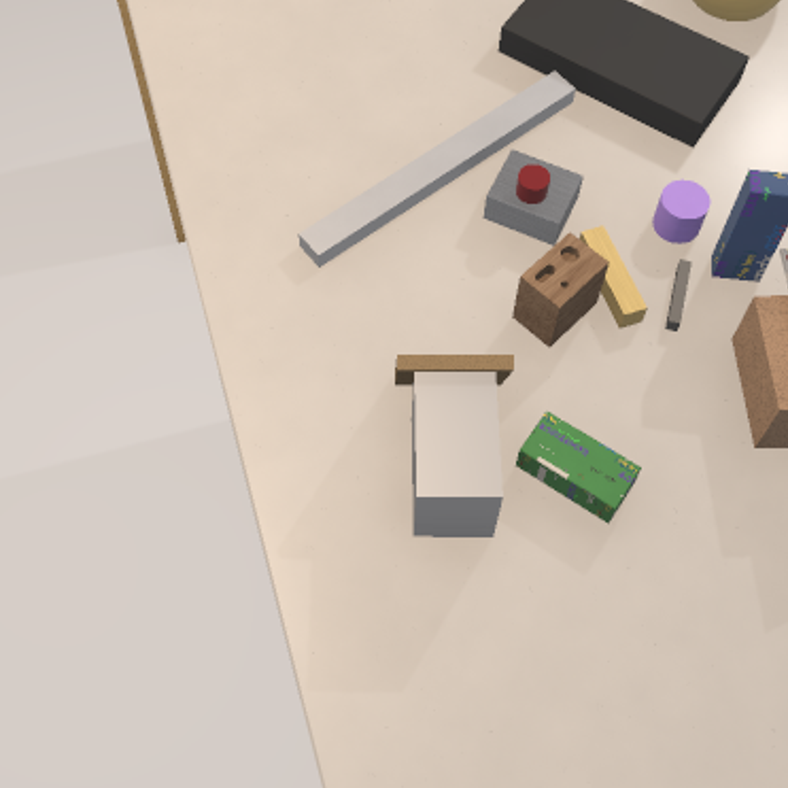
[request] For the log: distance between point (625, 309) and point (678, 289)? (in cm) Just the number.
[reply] 5.5
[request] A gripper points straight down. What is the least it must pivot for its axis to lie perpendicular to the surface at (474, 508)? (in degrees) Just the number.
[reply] 90
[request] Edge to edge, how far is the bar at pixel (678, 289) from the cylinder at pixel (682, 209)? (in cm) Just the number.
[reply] 2.5
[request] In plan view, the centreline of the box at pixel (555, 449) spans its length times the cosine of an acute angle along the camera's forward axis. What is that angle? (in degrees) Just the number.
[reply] 57
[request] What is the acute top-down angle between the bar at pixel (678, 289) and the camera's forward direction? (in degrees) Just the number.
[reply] 14
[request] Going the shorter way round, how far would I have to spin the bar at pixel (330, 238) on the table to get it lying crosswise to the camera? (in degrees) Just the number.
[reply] 39
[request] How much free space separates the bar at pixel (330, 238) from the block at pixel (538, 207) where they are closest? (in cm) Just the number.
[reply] 2.4
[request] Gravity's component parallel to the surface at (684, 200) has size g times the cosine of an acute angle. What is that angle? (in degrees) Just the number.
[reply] 90
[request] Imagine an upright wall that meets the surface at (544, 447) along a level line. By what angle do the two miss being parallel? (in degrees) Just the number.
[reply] 89
